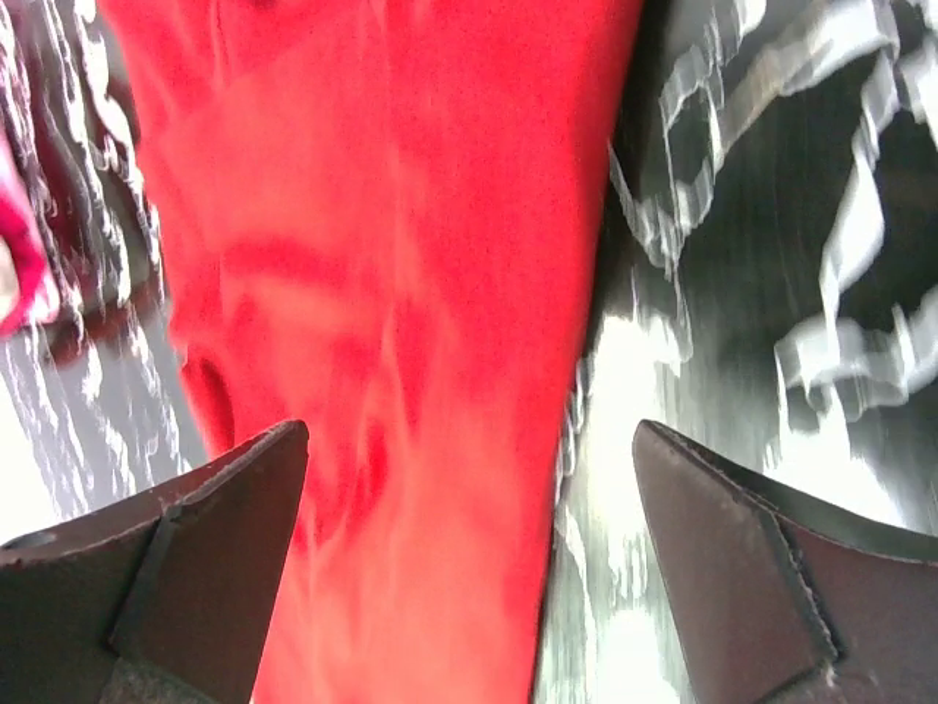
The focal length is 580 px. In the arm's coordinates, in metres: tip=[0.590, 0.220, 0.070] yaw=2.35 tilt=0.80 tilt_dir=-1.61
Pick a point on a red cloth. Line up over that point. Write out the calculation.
Red cloth: at (375, 175)
Going straight down, the gripper lands at: (562, 375)
Offset right in the image ≈ -0.076 m
Offset up in the image ≈ 0.064 m
Image right, in the arm's axes = (cos(yaw), sin(yaw)) = (cos(2.35), sin(2.35)) = (-0.703, 0.711)
Image up, in the arm's axes = (-sin(yaw), cos(yaw)) = (-0.711, -0.703)
Move = offset right × image right + offset up × image up = -0.076 × (-0.703, 0.711) + 0.064 × (-0.711, -0.703) = (0.008, -0.099) m
New position = tip + move = (0.590, 0.220) + (0.008, -0.099) = (0.598, 0.121) m
Distance to move = √(0.008² + (-0.099)²) = 0.099 m
Lined up to begin with (within 0.02 m)? 0.099 ≥ 0.02, so no
